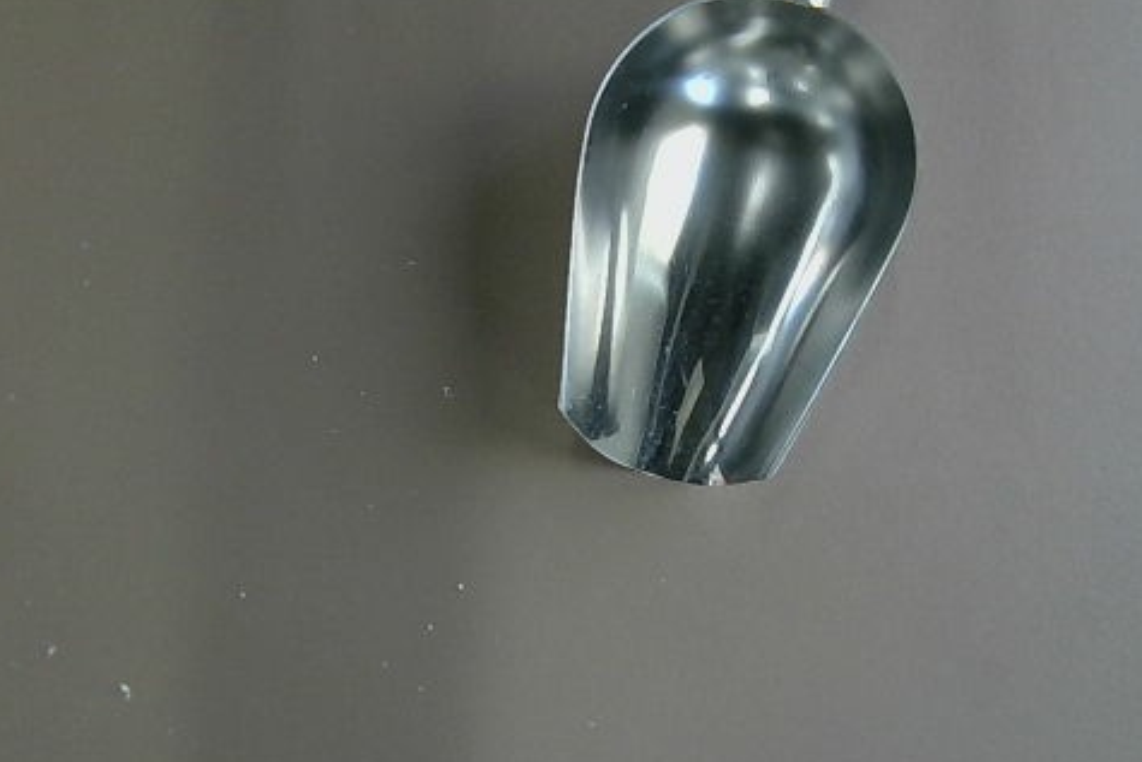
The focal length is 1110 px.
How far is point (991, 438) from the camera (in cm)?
35.5
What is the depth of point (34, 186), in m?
0.36
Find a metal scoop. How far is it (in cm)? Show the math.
Position in the image: (746, 179)
Endpoints: (587, 132), (911, 173)
Span in the image = sqrt((911 - 587)^2 + (173 - 132)^2) = 327 px
Physical span: about 9.3 cm
Distance from the camera = focal length * physical span / span in the image = 1110 * 9.3 / 327 = 31.6 cm
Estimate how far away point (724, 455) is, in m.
0.34
